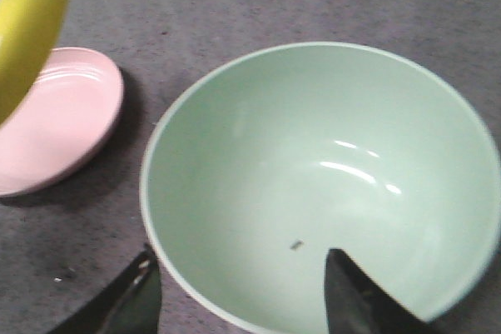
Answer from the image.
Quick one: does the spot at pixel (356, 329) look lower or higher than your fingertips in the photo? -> lower
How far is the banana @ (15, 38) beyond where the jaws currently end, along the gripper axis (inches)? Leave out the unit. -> 6.8
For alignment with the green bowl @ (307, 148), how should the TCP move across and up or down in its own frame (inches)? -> right by 2.2, down by 1.1
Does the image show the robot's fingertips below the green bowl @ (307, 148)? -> yes
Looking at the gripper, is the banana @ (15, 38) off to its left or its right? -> left
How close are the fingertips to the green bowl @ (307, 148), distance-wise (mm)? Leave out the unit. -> 217
